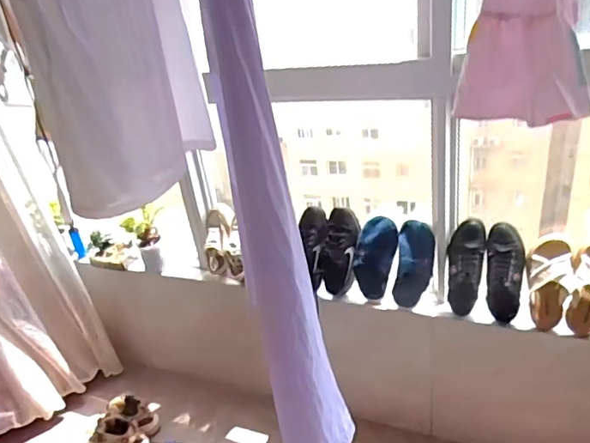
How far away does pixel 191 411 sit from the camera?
193.2 cm

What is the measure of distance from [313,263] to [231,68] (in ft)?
3.67

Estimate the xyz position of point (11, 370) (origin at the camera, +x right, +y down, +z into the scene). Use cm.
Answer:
(-100.6, 53.3, 182.4)

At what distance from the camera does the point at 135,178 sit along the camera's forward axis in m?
0.81

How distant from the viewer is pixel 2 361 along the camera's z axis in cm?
180.9

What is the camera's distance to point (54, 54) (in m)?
0.66

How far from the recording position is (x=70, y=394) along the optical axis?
2037 mm

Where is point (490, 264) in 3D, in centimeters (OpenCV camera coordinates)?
(52.2, 12.2, 141.1)

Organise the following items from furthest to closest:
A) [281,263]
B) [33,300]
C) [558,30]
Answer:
[33,300]
[281,263]
[558,30]

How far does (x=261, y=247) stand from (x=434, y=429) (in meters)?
1.36

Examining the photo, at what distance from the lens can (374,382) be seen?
169.6 cm

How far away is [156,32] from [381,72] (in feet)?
2.89

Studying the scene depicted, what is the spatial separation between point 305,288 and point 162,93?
0.42 metres

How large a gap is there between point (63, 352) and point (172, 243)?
65.5 centimetres

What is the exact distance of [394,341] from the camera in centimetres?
162.8

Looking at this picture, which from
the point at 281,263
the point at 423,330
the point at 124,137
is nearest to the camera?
the point at 281,263

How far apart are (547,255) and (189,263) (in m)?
1.17

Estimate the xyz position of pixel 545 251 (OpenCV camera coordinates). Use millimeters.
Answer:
(653, 85, 1382)

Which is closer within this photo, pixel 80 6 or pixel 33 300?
pixel 80 6

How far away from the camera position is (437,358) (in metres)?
1.60

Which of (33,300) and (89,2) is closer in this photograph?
(89,2)

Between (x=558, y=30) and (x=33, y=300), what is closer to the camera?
(x=558, y=30)

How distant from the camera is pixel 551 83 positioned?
43.9 centimetres
